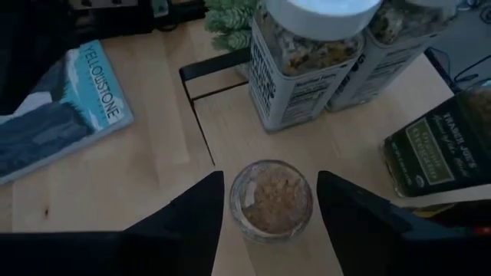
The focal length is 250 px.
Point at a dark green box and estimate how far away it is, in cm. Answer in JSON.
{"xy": [440, 149], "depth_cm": 12.1}
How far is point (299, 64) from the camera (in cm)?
10.3
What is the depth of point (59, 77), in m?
0.345
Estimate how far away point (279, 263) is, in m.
0.145
